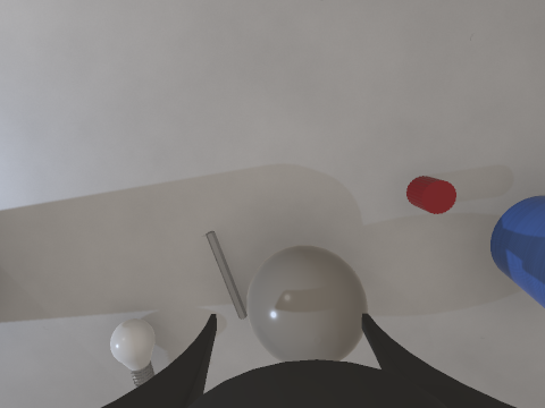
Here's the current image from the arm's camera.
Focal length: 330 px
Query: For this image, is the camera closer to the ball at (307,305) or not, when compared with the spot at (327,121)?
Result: Yep
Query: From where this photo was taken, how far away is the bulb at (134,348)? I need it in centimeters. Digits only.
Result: 19.8
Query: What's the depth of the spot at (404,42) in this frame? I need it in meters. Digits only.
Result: 0.197
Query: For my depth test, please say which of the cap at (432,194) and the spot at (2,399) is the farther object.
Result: spot at (2,399)
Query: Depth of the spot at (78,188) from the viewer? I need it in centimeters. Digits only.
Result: 20.1
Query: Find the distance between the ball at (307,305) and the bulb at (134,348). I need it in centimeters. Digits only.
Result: 11.5
